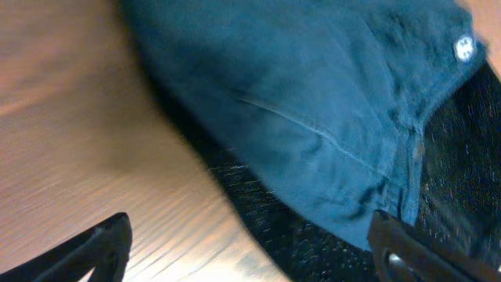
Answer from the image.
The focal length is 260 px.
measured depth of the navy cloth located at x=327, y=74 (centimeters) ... 22.3
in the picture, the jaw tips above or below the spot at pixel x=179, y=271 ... above
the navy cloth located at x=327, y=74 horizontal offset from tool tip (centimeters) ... right: 6.9
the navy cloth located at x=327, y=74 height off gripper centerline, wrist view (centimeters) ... up: 3.1
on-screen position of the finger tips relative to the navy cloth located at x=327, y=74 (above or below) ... below
